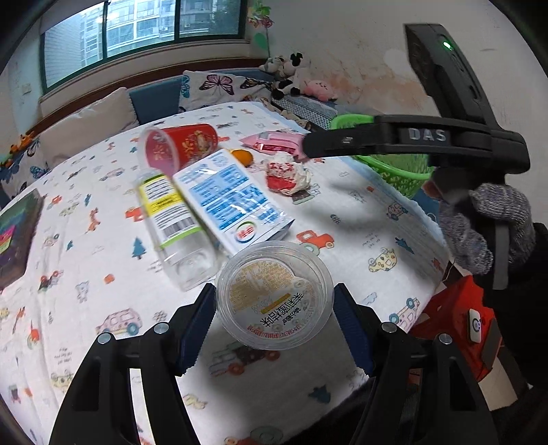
Input: Dragging a cursor across the photo from the left edge to the right edge, which would it pass first, the crumpled wrapper or the red cup?
Options: the red cup | the crumpled wrapper
Output: the red cup
Input: Which way, left or right in the image, would the red cup be shoved if the crumpled wrapper were pushed straight into it?
Options: left | right
Output: left
